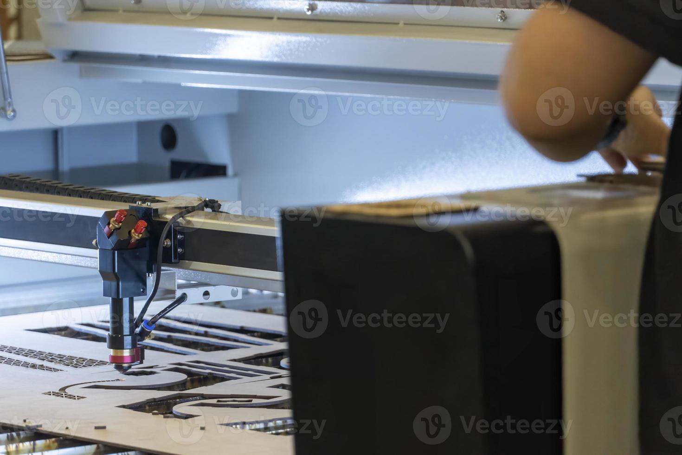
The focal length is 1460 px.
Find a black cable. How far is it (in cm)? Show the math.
Pixel: (161, 251)
Opposite edges: (135, 327), (202, 200)
Apparent size = √((202 − 135)² + (327 − 200)²) = 144 px
Physical size ≈ 15.0 cm
Depth = focal length × physical size ÷ apparent size = 1460 × 15.0 ÷ 144 = 152.1 cm
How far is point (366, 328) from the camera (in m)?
0.93
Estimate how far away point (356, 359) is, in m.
0.94
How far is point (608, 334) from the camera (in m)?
0.94
